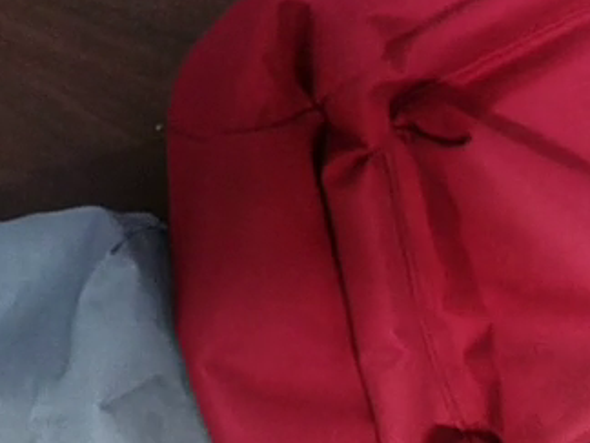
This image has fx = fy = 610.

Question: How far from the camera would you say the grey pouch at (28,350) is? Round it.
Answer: Roughly 17 cm.

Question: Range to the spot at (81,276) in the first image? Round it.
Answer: Roughly 17 cm.

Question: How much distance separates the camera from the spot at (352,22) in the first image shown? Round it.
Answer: Roughly 16 cm.

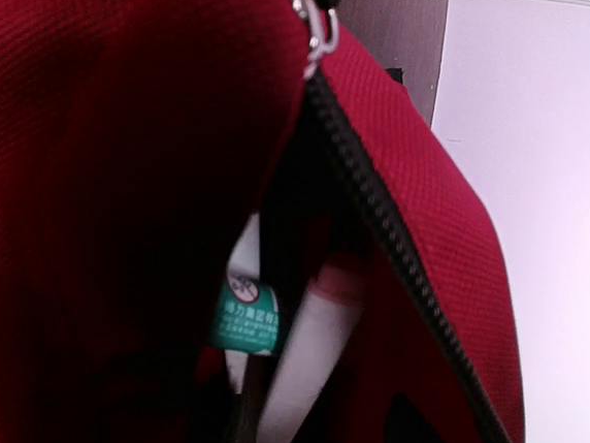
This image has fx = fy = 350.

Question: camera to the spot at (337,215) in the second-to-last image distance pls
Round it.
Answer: Roughly 18 cm.

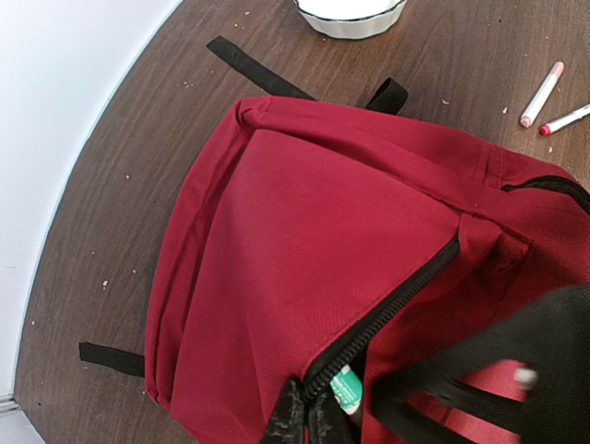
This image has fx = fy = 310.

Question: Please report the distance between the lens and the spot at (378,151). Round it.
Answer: Roughly 18 cm.

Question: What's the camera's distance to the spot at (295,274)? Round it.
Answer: Roughly 12 cm.

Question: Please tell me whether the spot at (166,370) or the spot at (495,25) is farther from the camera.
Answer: The spot at (495,25).

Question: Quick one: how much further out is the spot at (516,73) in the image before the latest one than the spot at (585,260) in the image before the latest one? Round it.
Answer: Roughly 7 cm.

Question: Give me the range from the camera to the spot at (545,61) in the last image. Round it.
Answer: Roughly 26 cm.

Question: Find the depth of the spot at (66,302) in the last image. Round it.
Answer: Roughly 35 cm.

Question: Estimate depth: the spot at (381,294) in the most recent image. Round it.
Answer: Roughly 11 cm.

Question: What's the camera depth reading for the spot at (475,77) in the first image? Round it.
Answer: Roughly 19 cm.

